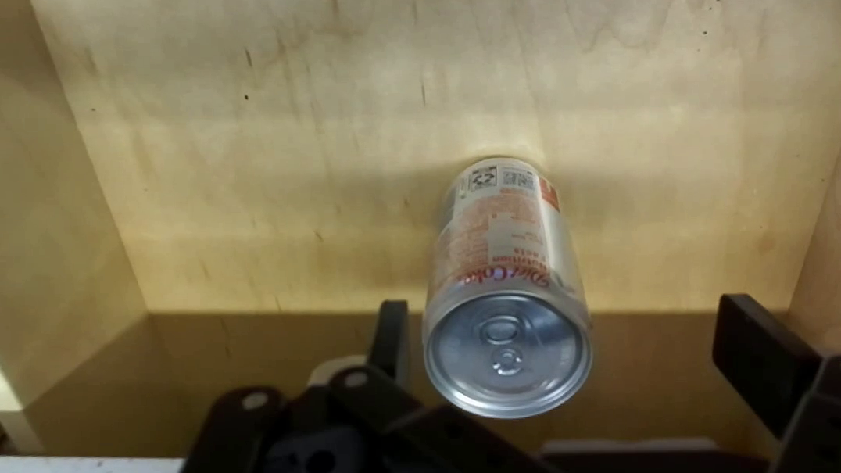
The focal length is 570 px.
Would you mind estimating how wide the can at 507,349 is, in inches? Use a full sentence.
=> Width-wise, the can at 507,349 comes in at 2.0 in.
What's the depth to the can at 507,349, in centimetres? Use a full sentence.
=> The can at 507,349 is at a depth of 18.3 cm.
